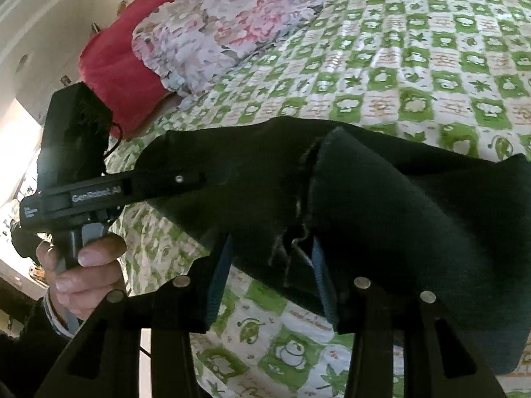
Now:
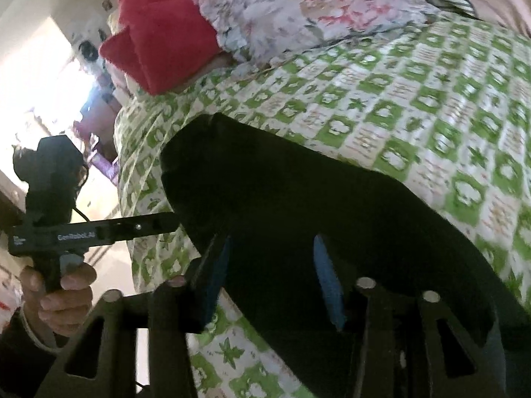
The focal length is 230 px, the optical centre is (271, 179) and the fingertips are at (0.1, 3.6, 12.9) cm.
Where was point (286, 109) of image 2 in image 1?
[218, 114]
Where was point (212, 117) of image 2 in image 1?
[165, 134]
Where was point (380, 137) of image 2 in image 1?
[278, 103]
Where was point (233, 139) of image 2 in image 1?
[181, 143]
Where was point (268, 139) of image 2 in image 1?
[204, 133]
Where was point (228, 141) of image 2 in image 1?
[177, 144]
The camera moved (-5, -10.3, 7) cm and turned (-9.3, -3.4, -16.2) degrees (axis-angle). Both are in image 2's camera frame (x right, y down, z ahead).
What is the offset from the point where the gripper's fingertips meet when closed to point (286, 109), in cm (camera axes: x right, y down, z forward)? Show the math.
Match in image 1: (218, 114)
Lens distortion: small
Corrected for the turn = (218, 114) rotated by (9.3, 3.4, 16.2) degrees = (256, 61)
Shift in y = 61 - 109 = -48 px
Pixels from centre = 61 - 179 = -118 px
Depth = (focal length * move down - pixels from centre * move ahead) / shift = (230 * (-10.3) - (-118) * 7) / (-48) = (-2369 - (-826)) / (-48) = -1543 / (-48) = 32.1 cm
Right of the camera ≈ 2.2 cm
Down from the camera ≈ -10.2 cm
From the fingertips = (right, down, depth) - fingertips = (2.2, -10.2, 32.1) - (0.1, 3.6, 12.9) = (2.1, -13.8, 19.2) cm
Between the fingers? no
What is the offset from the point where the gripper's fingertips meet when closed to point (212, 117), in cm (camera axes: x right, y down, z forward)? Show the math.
Match in image 1: (165, 134)
Lens distortion: too large to triangulate
Depth by eye ≈ 29.0 cm
Right of the camera ≈ -7.7 cm
Down from the camera ≈ -8.2 cm
From the fingertips = (right, down, depth) - fingertips = (-7.7, -8.2, 29.0) - (0.1, 3.6, 12.9) = (-7.8, -11.8, 16.1) cm
Between the fingers? no
